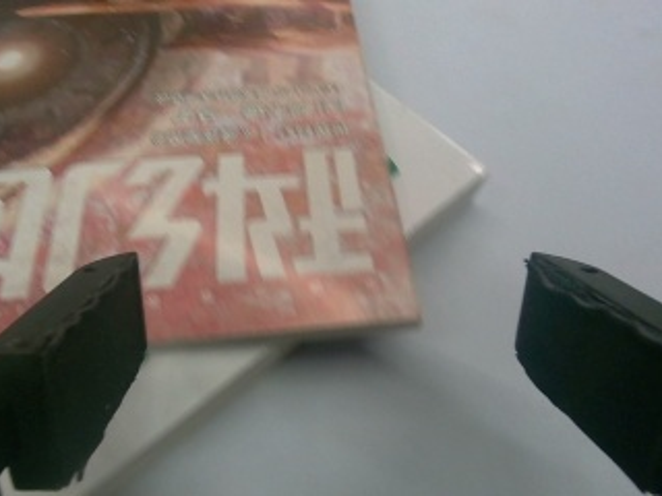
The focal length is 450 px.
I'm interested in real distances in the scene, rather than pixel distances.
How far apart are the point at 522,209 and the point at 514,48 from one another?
3.17 inches

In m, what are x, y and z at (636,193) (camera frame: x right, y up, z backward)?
(0.101, 0.018, -0.159)

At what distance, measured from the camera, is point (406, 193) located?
0.440ft

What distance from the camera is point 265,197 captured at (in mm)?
123

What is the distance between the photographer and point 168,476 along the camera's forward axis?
0.350ft

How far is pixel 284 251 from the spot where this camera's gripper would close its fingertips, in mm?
12

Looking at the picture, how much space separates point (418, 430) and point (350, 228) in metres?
0.054

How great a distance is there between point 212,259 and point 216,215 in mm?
13

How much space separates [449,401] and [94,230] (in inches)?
4.06

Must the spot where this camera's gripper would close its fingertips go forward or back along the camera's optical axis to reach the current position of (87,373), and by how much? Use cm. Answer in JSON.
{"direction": "back", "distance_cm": 4.8}

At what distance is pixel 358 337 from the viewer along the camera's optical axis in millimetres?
128

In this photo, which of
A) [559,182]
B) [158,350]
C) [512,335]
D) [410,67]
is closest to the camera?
[158,350]

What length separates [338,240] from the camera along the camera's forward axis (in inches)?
4.65

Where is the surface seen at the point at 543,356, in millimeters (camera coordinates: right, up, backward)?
(38, -20, -85)

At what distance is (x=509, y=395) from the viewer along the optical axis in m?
0.122

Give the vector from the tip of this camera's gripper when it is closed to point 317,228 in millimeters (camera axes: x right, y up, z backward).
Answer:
(-2, 12, -7)

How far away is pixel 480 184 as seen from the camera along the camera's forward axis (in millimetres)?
159

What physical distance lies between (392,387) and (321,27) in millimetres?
123

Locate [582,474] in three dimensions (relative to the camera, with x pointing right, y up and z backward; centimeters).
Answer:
(6.0, -5.5, -11.4)

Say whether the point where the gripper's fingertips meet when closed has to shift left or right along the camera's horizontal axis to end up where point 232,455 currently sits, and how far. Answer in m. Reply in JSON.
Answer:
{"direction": "left", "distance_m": 0.023}

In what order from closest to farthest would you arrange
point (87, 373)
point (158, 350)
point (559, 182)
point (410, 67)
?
point (87, 373)
point (158, 350)
point (559, 182)
point (410, 67)

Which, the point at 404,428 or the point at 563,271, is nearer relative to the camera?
the point at 563,271

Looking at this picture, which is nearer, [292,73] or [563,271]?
[563,271]

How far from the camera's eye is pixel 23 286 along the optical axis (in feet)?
0.314

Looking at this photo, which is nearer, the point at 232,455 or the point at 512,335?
the point at 232,455

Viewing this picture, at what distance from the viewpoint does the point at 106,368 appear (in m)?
0.070

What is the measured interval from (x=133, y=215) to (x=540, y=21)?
18.8cm
